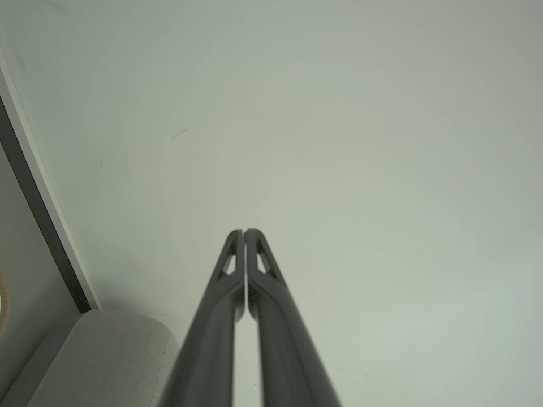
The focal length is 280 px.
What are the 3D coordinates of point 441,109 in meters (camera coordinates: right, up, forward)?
(0.315, 0.175, 0.554)

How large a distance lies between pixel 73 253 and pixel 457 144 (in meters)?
0.906

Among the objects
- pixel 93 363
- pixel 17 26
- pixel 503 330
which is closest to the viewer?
pixel 17 26

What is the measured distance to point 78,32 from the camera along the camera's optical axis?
0.429m

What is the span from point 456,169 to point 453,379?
89.5cm

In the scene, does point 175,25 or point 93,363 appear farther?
point 93,363

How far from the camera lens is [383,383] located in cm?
104.5

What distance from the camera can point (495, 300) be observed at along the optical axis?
832 mm

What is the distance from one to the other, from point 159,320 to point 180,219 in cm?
38.7

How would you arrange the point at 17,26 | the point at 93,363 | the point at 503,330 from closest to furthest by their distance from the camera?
the point at 17,26
the point at 93,363
the point at 503,330

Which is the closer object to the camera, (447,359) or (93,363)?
(93,363)

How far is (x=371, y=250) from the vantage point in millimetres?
714

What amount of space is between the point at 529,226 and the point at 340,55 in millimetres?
624

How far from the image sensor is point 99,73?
463mm

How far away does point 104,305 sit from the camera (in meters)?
0.756

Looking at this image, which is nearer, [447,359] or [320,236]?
[320,236]

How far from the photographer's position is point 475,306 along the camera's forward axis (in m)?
0.842

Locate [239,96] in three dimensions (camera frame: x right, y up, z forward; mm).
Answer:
(-59, 194, 508)

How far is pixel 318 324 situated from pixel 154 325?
0.483 meters

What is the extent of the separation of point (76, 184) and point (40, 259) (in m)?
0.227

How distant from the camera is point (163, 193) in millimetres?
589

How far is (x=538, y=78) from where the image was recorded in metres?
0.537

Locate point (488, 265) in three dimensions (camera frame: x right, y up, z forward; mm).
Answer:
(564, -164, 765)
